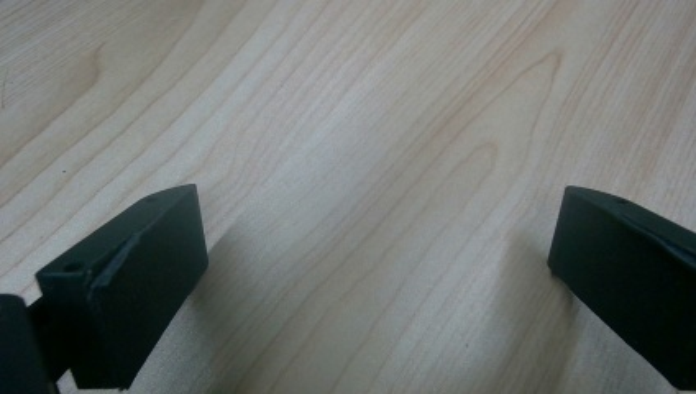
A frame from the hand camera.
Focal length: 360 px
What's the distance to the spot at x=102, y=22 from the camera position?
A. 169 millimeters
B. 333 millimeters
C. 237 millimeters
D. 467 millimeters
A. 169 millimeters
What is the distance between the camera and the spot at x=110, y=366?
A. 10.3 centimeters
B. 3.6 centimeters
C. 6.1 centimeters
C. 6.1 centimeters
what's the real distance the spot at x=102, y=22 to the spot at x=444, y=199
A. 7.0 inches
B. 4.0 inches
A. 7.0 inches
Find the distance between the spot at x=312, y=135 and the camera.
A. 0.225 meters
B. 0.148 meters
B. 0.148 meters
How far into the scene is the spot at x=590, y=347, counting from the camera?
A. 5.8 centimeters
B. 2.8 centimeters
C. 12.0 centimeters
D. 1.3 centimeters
C. 12.0 centimeters
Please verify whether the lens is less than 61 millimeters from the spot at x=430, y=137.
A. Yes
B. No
B. No
